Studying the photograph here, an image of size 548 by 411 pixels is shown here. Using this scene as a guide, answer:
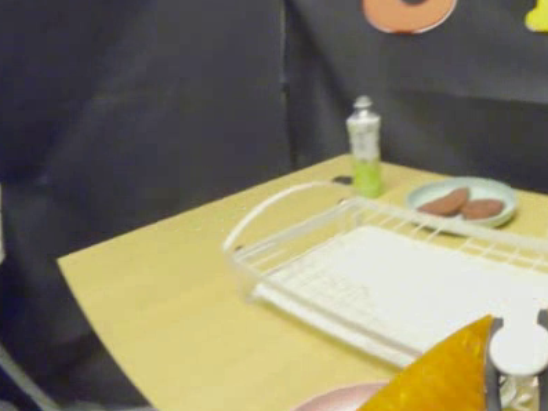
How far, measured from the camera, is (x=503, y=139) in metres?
0.833

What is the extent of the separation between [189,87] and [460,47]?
0.677 m

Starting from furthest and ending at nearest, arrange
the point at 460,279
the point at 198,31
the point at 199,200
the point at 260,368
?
the point at 199,200, the point at 198,31, the point at 460,279, the point at 260,368

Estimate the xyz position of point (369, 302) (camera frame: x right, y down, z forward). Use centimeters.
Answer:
(10.3, 12.9, 50.5)

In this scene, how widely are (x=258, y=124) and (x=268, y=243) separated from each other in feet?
2.381

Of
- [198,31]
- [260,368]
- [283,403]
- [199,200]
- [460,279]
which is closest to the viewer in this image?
[283,403]

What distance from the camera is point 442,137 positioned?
37.30 inches

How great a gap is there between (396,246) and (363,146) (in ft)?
0.846

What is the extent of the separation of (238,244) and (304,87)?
2.161 feet

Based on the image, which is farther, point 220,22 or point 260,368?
point 220,22

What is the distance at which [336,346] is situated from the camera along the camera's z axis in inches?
17.97

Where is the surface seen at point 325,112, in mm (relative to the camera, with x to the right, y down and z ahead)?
(135, -286, 1193)

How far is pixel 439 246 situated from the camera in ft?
1.959

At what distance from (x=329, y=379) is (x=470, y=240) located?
1.103 feet

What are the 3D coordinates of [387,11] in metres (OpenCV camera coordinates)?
(0.234, -0.525, 0.948)

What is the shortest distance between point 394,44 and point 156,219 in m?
0.786

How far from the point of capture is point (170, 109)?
1.089m

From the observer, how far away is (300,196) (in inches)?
34.57

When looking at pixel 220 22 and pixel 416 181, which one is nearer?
pixel 416 181

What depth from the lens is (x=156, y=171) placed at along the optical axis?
1.119m

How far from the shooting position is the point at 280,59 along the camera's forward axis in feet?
3.952

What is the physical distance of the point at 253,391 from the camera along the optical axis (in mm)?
413

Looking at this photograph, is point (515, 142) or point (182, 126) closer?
point (515, 142)
